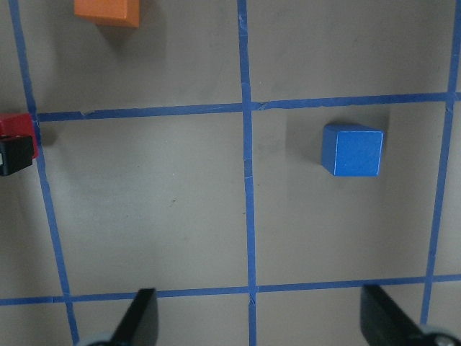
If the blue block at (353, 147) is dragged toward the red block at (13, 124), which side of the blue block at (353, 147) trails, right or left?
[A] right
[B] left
A
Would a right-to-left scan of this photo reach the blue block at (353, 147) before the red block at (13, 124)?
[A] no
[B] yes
B
